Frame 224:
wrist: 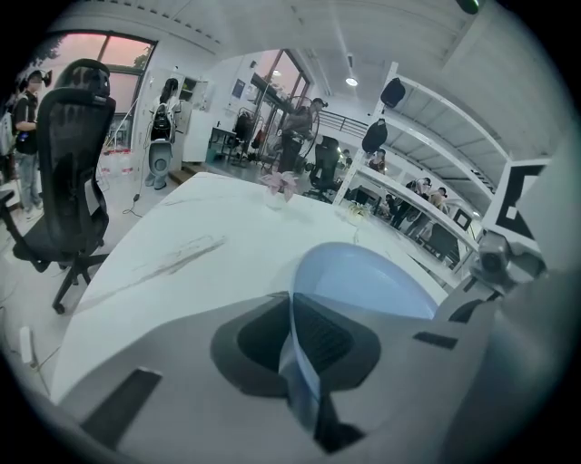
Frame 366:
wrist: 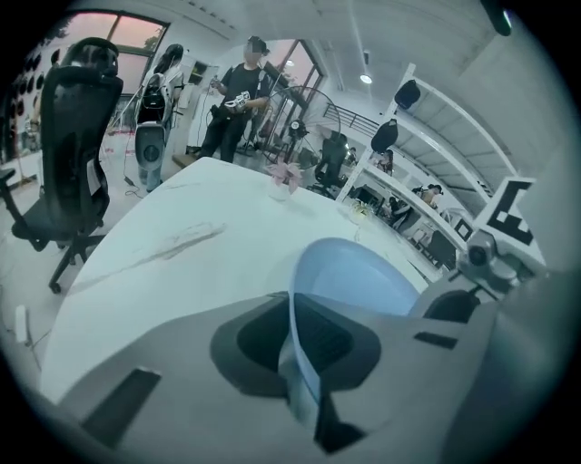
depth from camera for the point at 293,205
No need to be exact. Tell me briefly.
About 33 cm from the camera.
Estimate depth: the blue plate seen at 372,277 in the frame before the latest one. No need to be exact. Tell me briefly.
19 cm, roughly.
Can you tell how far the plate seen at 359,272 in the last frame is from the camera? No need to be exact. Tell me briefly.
It's roughly 19 cm from the lens.
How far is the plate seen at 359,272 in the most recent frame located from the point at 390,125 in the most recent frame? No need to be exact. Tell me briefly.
Close to 107 cm.
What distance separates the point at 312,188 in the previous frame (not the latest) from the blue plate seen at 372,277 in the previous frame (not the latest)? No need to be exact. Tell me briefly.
My estimate is 252 cm.
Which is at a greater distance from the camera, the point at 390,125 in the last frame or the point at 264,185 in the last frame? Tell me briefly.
The point at 390,125 in the last frame, it's more distant.
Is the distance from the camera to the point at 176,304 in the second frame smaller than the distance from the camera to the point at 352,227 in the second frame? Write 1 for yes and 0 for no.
1
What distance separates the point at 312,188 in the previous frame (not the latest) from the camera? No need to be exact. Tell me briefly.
About 254 cm.
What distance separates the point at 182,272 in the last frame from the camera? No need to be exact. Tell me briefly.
It's about 10 cm away.
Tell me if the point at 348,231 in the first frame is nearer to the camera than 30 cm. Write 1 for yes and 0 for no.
0
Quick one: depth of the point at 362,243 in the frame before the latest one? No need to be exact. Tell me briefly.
I'd estimate 34 cm.
